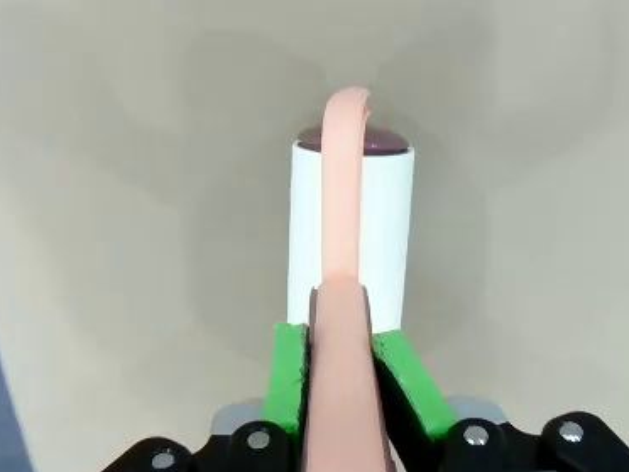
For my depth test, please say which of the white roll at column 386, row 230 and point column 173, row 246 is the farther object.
Point column 173, row 246.

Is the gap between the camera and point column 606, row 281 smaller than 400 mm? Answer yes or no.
Yes.

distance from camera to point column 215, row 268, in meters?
Approximately 0.259 m.

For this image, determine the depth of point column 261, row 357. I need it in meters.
Approximately 0.273 m.

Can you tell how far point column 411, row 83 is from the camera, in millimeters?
Approximately 235 mm.

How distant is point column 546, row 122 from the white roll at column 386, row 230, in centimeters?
Approximately 9.3 cm.

